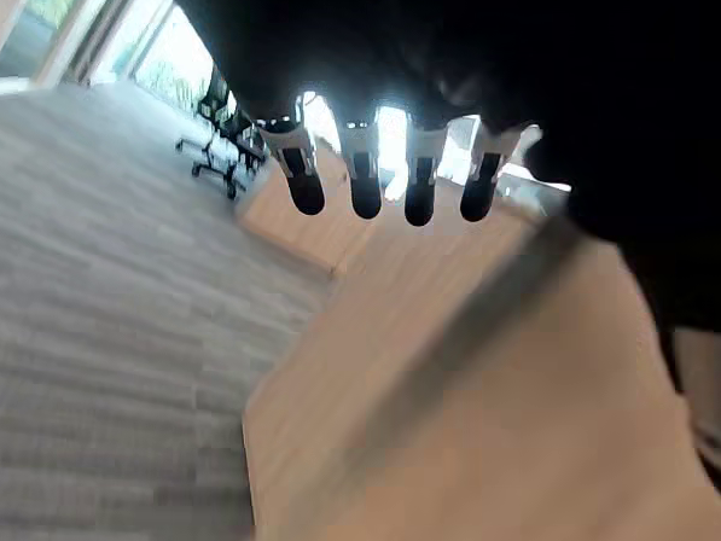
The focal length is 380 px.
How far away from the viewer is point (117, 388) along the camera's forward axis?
75.4cm

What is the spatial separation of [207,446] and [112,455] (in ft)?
0.549

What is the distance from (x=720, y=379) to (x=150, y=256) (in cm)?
140.3

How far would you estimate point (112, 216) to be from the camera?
133.8 cm

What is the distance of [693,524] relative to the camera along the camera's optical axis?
193mm

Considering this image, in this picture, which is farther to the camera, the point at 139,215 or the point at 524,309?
the point at 139,215

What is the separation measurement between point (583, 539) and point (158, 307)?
1.085 meters

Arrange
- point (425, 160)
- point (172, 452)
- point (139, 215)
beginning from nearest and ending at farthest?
point (425, 160) → point (172, 452) → point (139, 215)

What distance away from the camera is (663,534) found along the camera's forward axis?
19.8 centimetres

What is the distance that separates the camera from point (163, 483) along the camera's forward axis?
636mm

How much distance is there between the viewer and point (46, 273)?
0.917m

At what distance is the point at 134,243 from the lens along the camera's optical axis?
4.178 ft

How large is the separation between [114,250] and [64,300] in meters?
0.319

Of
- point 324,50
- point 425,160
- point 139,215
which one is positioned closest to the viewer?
point 324,50

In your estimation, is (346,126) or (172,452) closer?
(346,126)

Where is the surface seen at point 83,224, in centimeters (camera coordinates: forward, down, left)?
(119.2, -13.8, 84.0)

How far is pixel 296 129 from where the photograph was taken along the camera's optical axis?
11.1 cm

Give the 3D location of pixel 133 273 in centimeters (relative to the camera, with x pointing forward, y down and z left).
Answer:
(112.2, 1.2, 65.8)

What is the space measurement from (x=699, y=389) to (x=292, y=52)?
0.123 metres

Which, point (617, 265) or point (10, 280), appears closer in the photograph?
point (617, 265)

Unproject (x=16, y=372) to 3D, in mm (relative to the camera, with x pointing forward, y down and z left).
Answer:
(659, 177, 594)

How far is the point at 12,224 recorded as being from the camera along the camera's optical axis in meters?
1.001

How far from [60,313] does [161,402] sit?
0.303 meters
